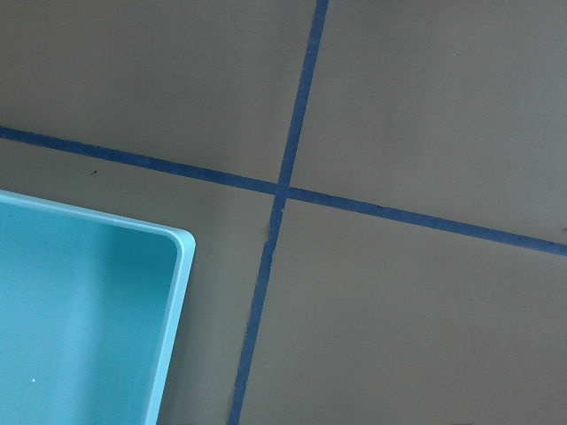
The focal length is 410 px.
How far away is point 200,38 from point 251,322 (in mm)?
252

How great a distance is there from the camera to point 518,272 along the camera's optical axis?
37.1 cm

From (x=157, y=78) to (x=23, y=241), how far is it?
0.180 metres

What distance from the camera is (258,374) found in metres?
0.362

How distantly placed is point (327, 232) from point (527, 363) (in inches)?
8.66

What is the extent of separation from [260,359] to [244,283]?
6.8 centimetres

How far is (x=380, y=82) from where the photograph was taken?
1.187ft

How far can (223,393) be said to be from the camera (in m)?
0.360

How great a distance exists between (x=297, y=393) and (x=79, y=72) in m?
0.338

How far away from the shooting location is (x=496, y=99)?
0.367 metres

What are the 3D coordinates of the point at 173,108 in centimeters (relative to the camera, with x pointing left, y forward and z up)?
(9.6, 35.4, 8.9)

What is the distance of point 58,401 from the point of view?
350mm

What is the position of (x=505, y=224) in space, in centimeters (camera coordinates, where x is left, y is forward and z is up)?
(-19.9, 36.9, -1.2)

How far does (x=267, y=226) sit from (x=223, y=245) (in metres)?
0.042

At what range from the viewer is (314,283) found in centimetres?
36.2

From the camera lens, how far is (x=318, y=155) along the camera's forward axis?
36.1 cm

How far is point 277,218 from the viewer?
36.0 cm

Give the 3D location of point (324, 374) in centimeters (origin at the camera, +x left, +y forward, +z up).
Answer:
(-3.6, 36.4, -14.6)
